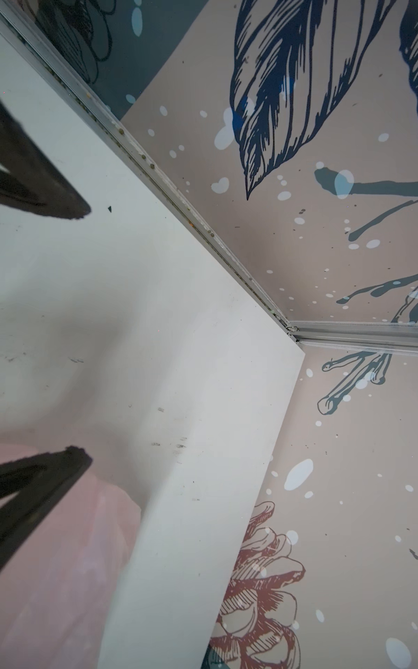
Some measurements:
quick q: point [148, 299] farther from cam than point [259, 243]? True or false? false
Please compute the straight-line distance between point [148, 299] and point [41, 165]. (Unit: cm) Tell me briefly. My estimate is 19.1 cm.
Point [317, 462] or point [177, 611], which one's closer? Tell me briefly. Point [177, 611], it seems.
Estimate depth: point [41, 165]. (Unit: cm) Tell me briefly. I'd say 6.9 cm.
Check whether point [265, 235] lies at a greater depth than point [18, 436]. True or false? true
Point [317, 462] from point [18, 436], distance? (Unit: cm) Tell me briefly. My estimate is 41.3 cm.
